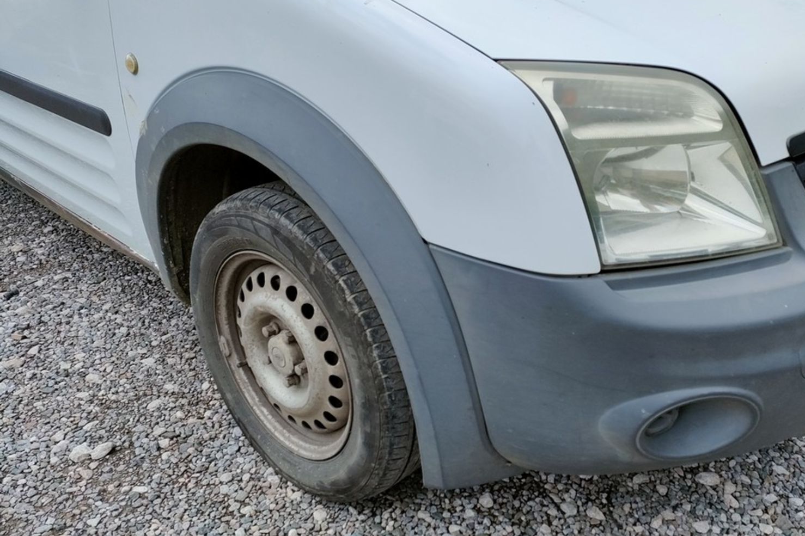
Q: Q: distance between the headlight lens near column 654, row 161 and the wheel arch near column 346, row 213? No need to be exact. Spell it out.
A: fifty-three centimetres
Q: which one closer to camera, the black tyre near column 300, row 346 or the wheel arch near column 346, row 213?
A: the wheel arch
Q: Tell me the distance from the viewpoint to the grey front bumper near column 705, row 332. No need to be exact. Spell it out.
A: one hundred sixty-eight centimetres
